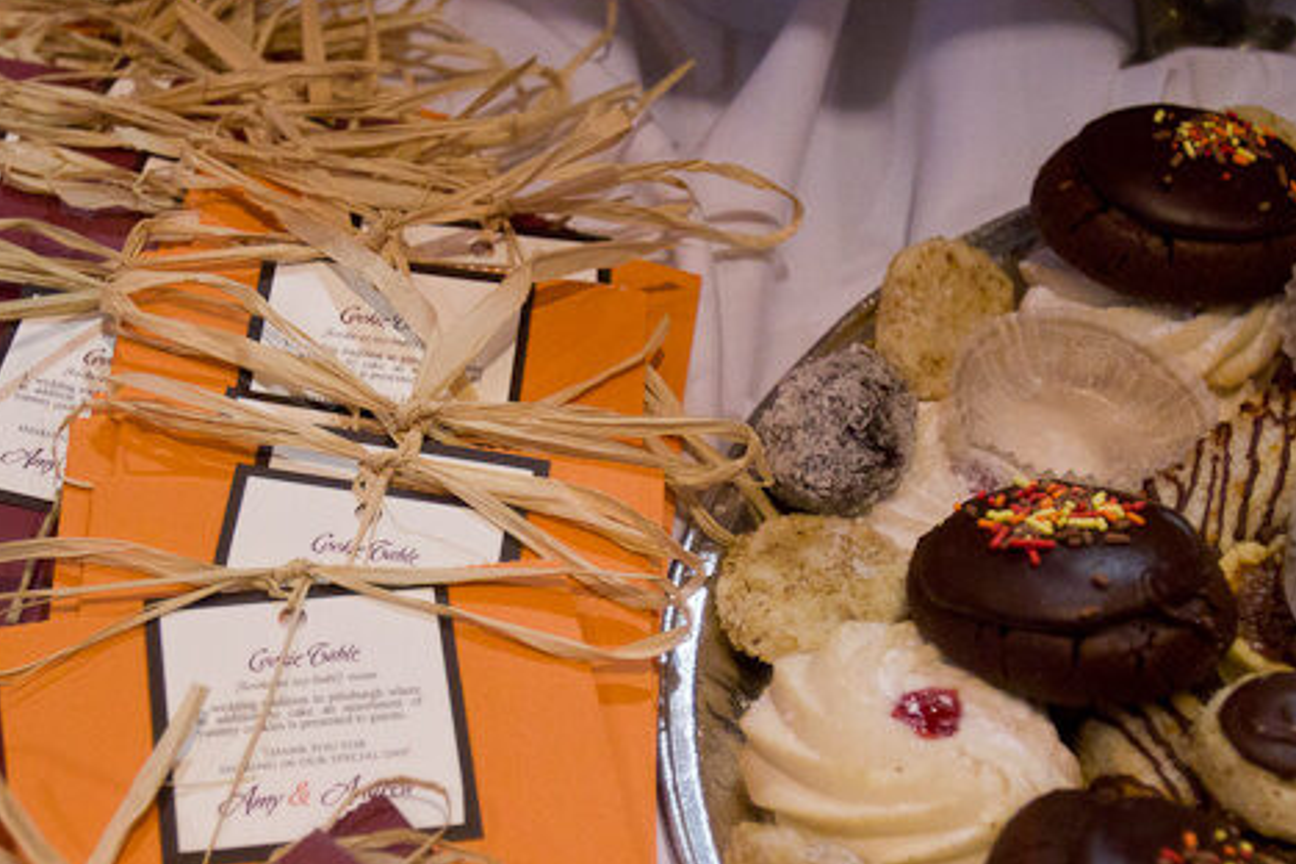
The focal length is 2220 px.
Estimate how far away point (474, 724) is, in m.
0.45
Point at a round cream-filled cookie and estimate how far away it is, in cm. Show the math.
Pixel: (898, 754)
Endpoints: (746, 713), (1075, 782)
Apparent size = sqrt((1075 - 746)**2 + (782 - 713)**2) = 336 px
Physical size ~ 6.6 cm
Distance from the camera = focal length * physical size / apparent size = 2220 * 6.6 / 336 = 43.6 cm
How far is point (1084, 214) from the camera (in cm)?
49.6
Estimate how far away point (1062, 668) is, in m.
0.43
